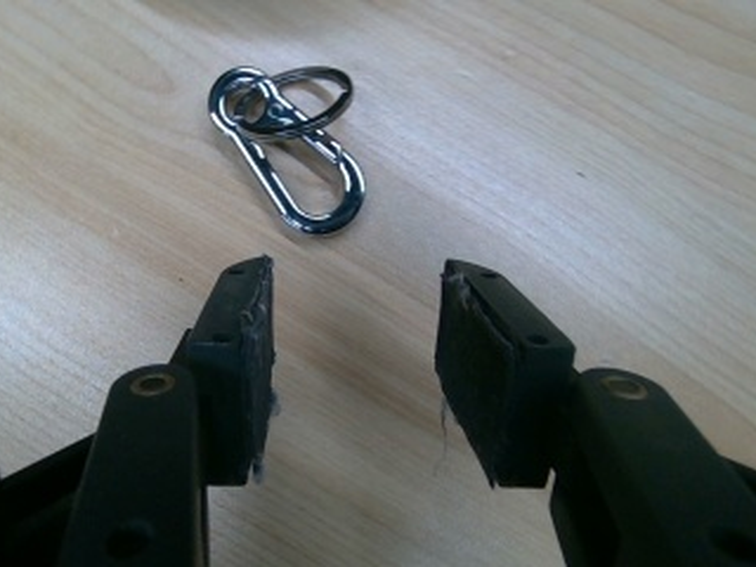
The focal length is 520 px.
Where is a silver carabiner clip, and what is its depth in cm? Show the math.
Pixel: (284, 124)
Opposite edges: (277, 77), (296, 227)
Size in pixels = √((296 − 277)² + (227 − 77)²) = 151 px
Physical size ≈ 4.0 cm
Distance = focal length × physical size ÷ size in pixels = 520 × 4.0 ÷ 151 = 13.8 cm
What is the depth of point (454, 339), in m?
0.095
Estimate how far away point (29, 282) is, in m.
0.129
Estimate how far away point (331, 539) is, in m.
0.127
